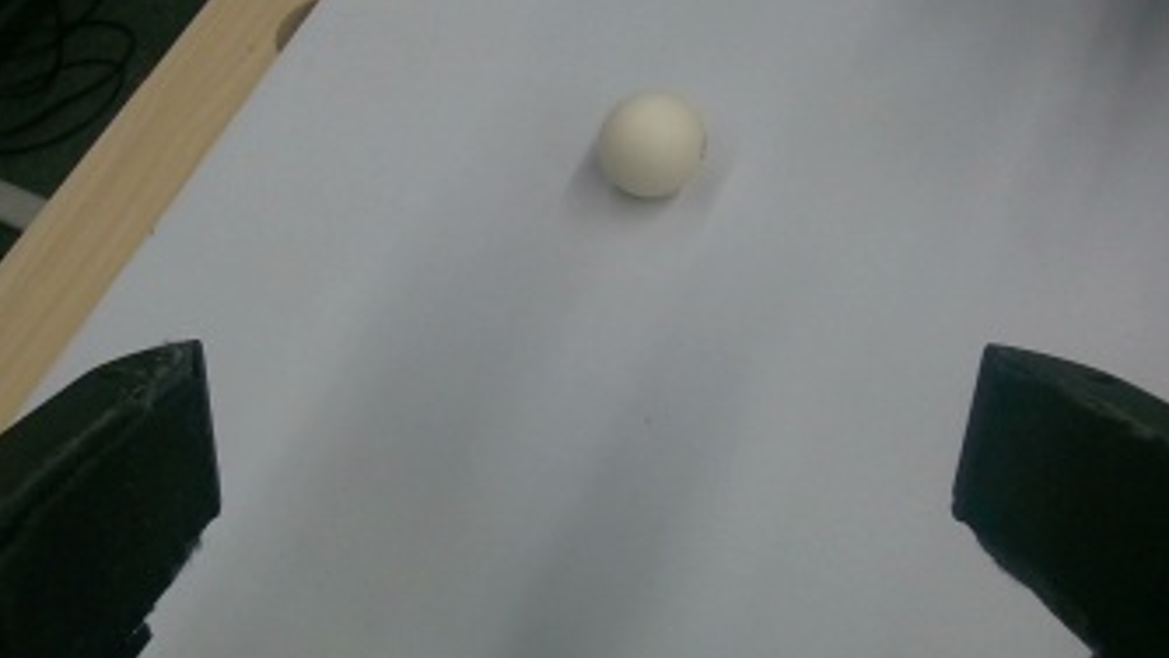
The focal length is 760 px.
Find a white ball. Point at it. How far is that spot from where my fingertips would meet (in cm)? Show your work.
Where the fingertips would meet: at (587, 362), depth ≈ 11.2 cm
White ball: at (656, 138), depth ≈ 27.5 cm
Ahead = object depth - fingertip depth = 27.5 - 11.2 = 16.3 cm
Right of the fingertips ≈ 4.1 cm
Down from the fingertips ≈ -7.2 cm
Distance = √(ahead² + right² + down²) = √(16.3² + 4.1² + (-7.2)²) = 18.3 cm
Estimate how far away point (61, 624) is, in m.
0.060
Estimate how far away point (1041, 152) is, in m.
0.279
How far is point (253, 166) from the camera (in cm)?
36.3
